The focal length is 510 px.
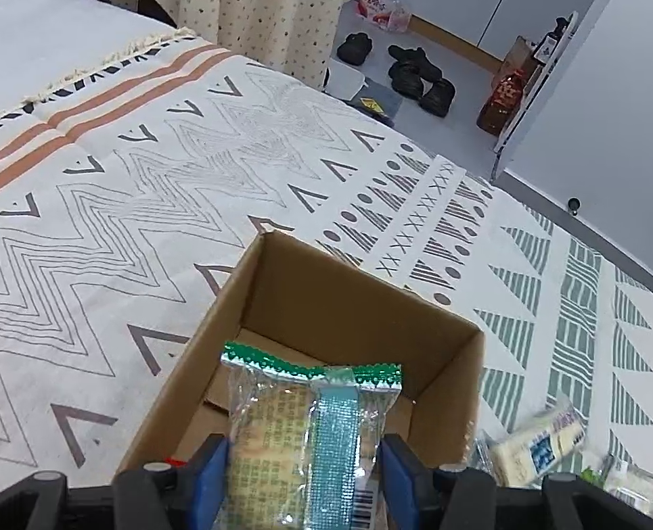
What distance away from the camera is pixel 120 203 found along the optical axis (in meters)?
0.425

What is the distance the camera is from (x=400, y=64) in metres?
1.885

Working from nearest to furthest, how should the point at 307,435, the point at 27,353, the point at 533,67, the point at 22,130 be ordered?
the point at 307,435
the point at 27,353
the point at 22,130
the point at 533,67

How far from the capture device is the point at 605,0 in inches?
45.00

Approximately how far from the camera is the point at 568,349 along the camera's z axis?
486 millimetres

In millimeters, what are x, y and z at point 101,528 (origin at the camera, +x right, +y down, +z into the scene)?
(-45, 52, 83)

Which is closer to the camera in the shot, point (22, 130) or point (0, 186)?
point (0, 186)

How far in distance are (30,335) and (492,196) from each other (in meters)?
0.557

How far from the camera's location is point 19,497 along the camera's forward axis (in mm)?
75

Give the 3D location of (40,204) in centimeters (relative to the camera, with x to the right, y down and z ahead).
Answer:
(-25.3, -6.1, 39.7)

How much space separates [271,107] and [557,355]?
448 millimetres

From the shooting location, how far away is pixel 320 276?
1.020 ft

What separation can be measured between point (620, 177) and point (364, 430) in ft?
5.257

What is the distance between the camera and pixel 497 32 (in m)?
2.339

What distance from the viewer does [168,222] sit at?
0.424 m

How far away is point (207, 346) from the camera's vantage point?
0.866 feet

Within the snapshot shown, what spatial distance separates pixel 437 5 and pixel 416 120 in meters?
1.155

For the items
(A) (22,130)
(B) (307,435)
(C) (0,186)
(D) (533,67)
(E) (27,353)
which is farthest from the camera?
(D) (533,67)

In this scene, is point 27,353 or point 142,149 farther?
point 142,149

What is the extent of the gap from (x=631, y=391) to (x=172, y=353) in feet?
1.558

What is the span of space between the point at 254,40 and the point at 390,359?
2.293 feet

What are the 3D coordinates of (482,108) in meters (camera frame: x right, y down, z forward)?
(0.618, -0.635, 1.881)

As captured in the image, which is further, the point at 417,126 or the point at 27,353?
the point at 417,126
